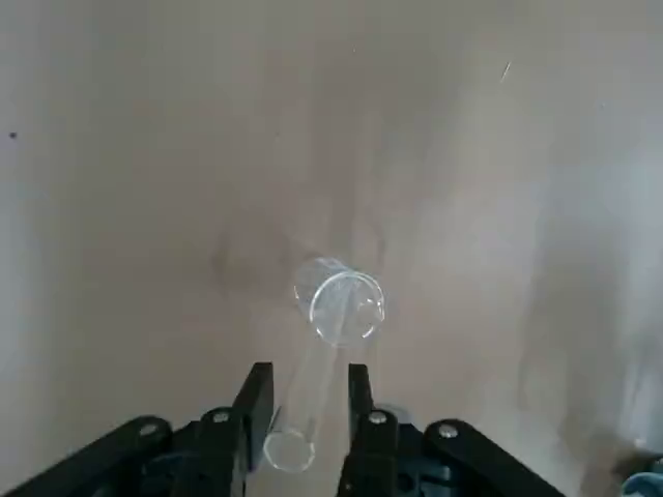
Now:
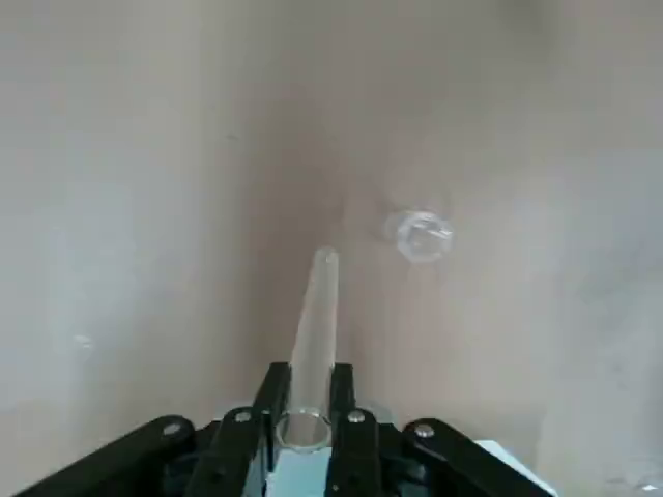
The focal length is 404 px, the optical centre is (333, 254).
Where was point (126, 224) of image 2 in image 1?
out of view
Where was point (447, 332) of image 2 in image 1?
hidden
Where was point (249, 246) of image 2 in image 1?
[57, 322]
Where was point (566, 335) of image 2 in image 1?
[529, 399]
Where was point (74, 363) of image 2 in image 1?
out of view
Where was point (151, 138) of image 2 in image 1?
out of view
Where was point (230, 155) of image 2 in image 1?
[4, 169]
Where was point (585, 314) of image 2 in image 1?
[552, 370]
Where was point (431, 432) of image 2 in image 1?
on the gripper
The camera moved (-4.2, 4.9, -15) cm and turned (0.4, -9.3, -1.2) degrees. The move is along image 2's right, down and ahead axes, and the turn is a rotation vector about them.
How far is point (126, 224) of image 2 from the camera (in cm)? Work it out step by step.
In image 1: out of view, so can't triangulate
Estimated depth ≈ 39.7 cm
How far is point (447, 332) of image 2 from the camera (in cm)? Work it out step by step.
In image 1: hidden, so can't triangulate
Estimated depth ≈ 48.7 cm
